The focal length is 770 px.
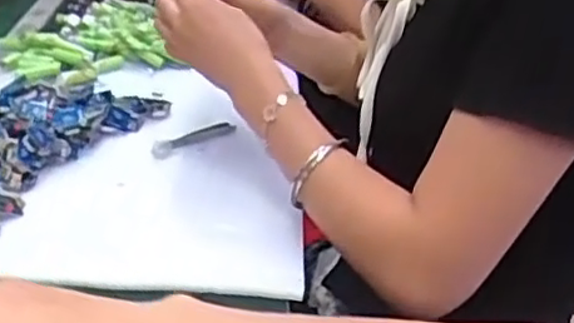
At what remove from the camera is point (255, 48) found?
606 millimetres

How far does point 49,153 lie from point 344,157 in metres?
0.26

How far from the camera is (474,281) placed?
22.20 inches

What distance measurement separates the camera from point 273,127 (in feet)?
1.98

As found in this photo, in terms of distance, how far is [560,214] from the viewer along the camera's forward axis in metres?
0.57

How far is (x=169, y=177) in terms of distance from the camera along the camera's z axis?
678mm

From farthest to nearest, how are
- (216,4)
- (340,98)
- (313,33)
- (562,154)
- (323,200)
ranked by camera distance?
(340,98) → (313,33) → (216,4) → (323,200) → (562,154)

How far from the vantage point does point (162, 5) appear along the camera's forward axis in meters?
0.68

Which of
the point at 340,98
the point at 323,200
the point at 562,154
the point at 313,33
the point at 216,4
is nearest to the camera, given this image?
the point at 562,154

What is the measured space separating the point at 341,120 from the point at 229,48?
381 millimetres

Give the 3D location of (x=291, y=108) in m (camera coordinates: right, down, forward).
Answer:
(0.003, -0.041, 0.608)

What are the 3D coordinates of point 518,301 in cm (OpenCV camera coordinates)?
(17.8, 10.9, 61.0)

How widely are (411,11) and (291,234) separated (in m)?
0.22

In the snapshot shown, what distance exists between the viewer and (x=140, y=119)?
778 millimetres

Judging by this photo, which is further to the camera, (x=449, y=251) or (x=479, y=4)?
(x=479, y=4)

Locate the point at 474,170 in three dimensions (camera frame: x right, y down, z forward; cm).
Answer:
(12.5, 0.7, 53.4)

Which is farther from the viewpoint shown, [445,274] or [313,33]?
[313,33]

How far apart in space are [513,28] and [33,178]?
1.321 ft

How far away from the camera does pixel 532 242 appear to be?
0.57 metres

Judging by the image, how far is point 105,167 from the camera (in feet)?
2.23

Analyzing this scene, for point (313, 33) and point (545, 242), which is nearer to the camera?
point (545, 242)

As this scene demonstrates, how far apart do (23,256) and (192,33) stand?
0.23 meters

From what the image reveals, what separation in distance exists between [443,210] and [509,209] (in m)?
0.04
